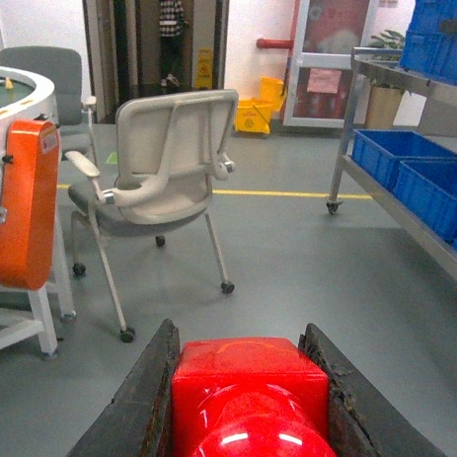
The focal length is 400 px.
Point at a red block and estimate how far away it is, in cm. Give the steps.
Position in the image: (249, 396)
Edges: (173, 405), (328, 405)
Size in pixels = 328 - 173 = 155 px
Actual size ≈ 2.9 cm
Distance = focal length × actual size / size in pixels = 400 × 2.9 / 155 = 7.5 cm
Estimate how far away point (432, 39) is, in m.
1.673
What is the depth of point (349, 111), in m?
2.171
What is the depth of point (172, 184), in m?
1.328
